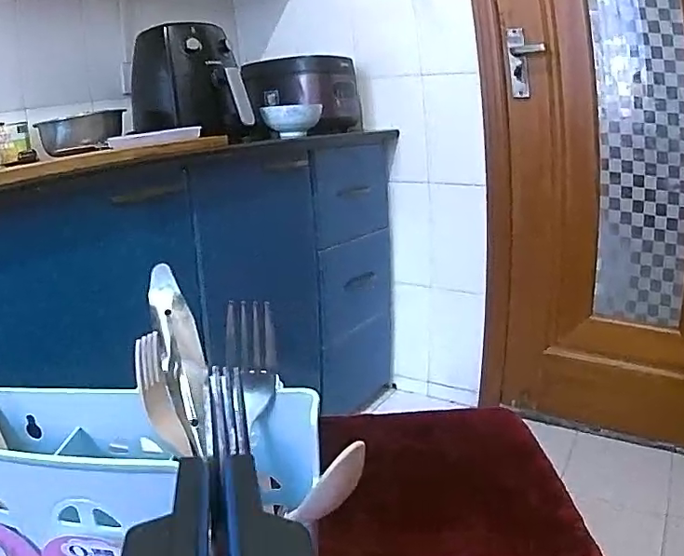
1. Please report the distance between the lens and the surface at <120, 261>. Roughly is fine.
0.85 m
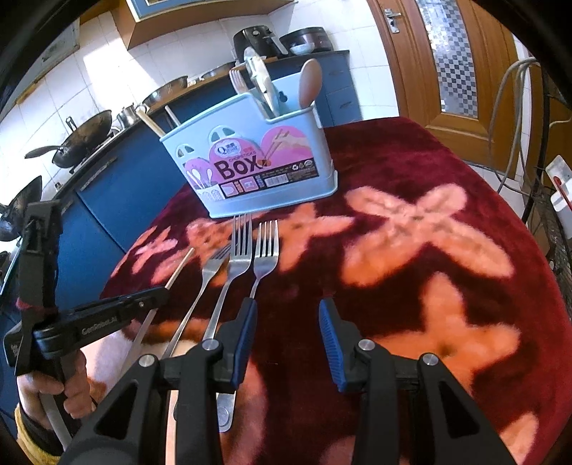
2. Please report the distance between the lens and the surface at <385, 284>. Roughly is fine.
0.14 m
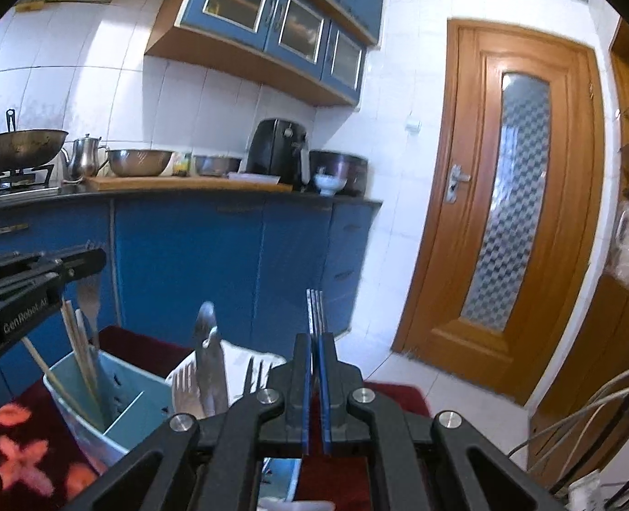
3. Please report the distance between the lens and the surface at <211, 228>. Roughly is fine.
0.73 m
